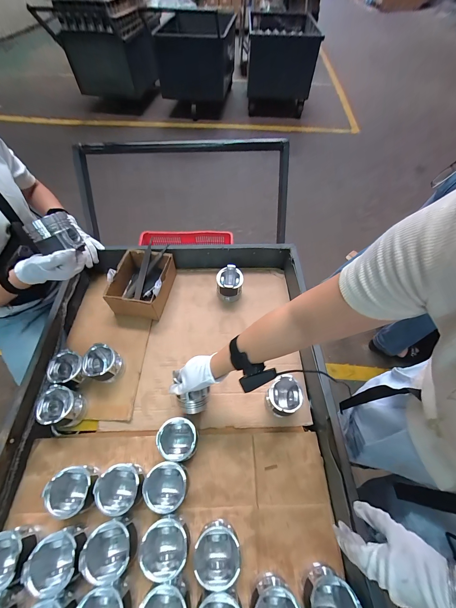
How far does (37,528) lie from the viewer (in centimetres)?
51.2

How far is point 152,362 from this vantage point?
0.70 metres

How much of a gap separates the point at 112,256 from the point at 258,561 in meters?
0.89

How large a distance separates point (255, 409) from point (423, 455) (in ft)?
1.17

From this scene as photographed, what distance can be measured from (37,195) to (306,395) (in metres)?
1.04

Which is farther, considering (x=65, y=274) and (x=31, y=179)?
(x=31, y=179)

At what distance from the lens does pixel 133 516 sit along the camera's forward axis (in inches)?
20.42

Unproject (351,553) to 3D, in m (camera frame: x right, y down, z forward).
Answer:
(0.162, 0.327, 0.324)

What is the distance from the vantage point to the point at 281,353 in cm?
42.9

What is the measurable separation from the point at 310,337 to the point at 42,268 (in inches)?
20.47

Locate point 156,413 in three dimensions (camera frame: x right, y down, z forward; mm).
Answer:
(-185, 282, 635)

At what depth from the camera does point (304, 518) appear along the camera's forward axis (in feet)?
1.72

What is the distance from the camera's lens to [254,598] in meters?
0.42

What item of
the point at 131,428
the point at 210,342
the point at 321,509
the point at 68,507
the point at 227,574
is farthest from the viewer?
the point at 210,342

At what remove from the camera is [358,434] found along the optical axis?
21.69 inches

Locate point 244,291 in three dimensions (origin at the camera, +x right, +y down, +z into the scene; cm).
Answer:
(5.5, -4.4, 85.4)

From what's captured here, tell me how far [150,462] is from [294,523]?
34.1cm

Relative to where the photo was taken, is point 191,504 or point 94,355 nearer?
point 191,504

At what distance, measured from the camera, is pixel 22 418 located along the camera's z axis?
0.55 metres

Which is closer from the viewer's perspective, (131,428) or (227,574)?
(227,574)

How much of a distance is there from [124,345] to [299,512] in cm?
58.9

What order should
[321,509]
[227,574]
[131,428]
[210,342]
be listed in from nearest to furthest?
1. [227,574]
2. [321,509]
3. [131,428]
4. [210,342]

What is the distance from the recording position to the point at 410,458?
1.312ft
